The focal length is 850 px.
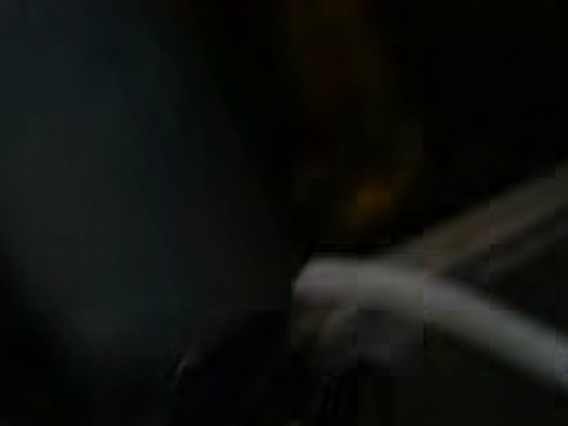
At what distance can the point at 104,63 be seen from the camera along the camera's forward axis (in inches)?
11.33

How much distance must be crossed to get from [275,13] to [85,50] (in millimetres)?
97

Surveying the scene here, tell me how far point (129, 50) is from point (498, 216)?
18.2 centimetres

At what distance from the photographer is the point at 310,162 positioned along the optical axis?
15.11 inches

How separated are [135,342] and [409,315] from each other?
113 mm

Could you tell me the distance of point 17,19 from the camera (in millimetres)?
274

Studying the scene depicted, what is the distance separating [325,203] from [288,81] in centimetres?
5.9

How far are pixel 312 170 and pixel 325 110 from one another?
0.094 ft

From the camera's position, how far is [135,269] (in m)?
0.309

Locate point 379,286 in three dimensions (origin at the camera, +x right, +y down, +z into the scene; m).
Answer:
(0.040, 0.032, 0.365)

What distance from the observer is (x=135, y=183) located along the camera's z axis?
0.301m

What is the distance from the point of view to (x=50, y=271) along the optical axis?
307 mm

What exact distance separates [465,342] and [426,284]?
31 millimetres

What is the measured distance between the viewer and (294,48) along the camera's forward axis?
1.184 feet

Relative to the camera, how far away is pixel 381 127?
381 millimetres

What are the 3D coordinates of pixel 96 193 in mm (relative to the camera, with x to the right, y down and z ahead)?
(-63, -6, 297)

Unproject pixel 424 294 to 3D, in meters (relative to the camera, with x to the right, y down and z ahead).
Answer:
(0.060, 0.036, 0.363)

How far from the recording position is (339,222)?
0.389 metres
